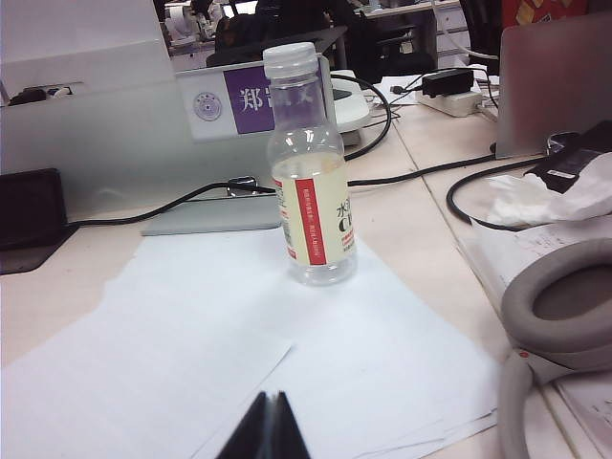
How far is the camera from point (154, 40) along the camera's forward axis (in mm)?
645

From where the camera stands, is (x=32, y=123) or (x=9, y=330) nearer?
(x=9, y=330)

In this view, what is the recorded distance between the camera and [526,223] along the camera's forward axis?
1.398 feet

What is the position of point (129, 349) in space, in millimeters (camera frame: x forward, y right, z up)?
(359, -149, -100)

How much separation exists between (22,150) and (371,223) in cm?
48.8

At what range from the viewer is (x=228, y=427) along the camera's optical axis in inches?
10.93

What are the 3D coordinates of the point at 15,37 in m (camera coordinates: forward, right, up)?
(0.682, -0.466, 0.300)

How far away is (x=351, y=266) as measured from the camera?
399mm

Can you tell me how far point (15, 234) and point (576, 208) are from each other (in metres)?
0.67

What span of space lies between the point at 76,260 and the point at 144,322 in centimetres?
18.6

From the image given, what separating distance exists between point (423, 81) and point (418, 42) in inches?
123.01

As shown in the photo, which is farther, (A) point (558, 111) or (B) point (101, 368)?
(A) point (558, 111)

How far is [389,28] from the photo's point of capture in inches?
139.40

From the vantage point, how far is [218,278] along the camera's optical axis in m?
0.43

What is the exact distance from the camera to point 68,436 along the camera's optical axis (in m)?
0.29

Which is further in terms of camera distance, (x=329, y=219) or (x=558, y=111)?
(x=558, y=111)

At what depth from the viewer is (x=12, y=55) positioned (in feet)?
2.29

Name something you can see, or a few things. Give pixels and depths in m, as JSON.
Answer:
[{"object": "bottle", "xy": [308, 172], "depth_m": 0.345}]
